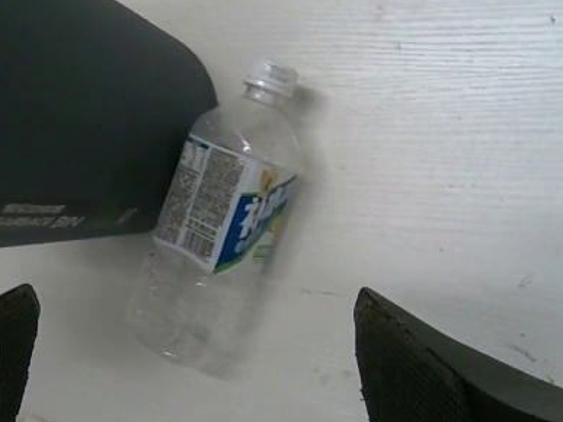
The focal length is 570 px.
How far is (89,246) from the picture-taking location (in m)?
0.462

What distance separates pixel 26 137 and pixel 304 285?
0.204 m

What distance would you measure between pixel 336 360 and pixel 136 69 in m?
0.221

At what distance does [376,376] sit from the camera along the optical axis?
12.9 cm

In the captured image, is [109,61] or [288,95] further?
[288,95]

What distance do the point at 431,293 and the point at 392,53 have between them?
0.149 m

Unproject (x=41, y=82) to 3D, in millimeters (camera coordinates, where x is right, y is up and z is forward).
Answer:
(-110, 59, 253)

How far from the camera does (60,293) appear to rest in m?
0.475

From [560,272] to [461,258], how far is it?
0.051 m

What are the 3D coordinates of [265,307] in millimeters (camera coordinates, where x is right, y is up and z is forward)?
(-12, -68, 397)

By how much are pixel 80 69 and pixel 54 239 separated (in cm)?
10.7

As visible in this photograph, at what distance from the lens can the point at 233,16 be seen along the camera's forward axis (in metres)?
0.414

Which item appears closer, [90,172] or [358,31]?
[90,172]

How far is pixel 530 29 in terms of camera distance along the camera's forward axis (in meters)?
0.335

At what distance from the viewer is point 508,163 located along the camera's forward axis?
1.105 ft

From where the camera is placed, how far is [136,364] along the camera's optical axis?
1.442 feet

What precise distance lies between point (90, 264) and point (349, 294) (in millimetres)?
222

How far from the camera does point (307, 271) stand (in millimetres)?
383

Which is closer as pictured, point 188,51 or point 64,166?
point 64,166

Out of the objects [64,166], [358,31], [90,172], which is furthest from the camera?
[358,31]

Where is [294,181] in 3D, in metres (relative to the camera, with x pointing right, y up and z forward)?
(0.008, 0.019, 0.374)

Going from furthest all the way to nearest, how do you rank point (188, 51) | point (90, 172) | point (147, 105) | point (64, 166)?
point (188, 51), point (147, 105), point (90, 172), point (64, 166)

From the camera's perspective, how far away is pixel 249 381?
39.8 centimetres
